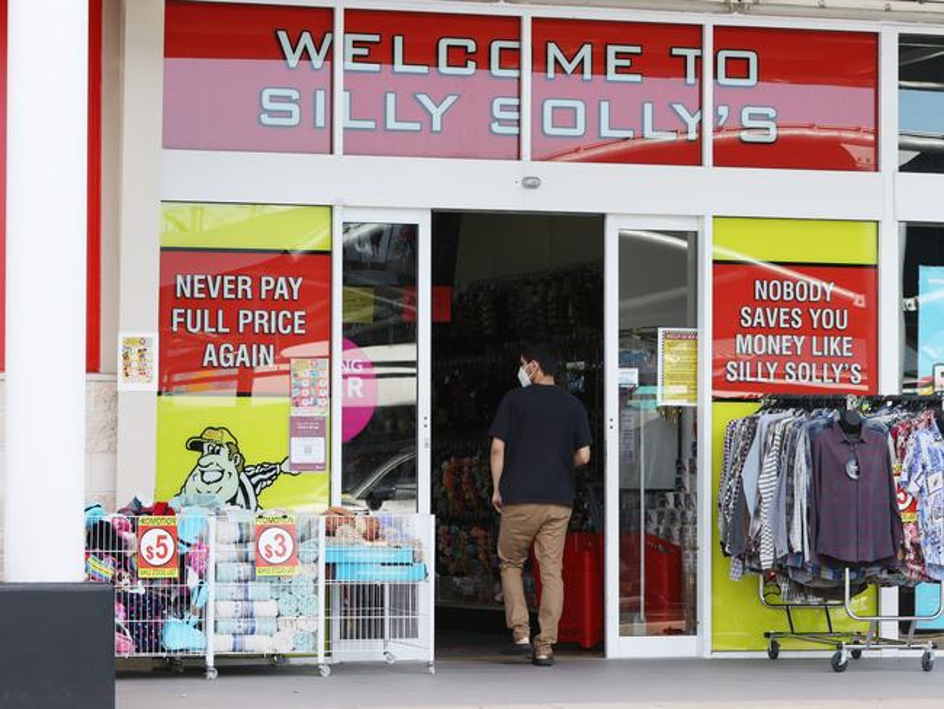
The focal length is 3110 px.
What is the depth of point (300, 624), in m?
16.901
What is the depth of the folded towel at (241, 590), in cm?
1677.7
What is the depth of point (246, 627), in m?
16.805
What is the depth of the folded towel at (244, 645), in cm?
1679.1
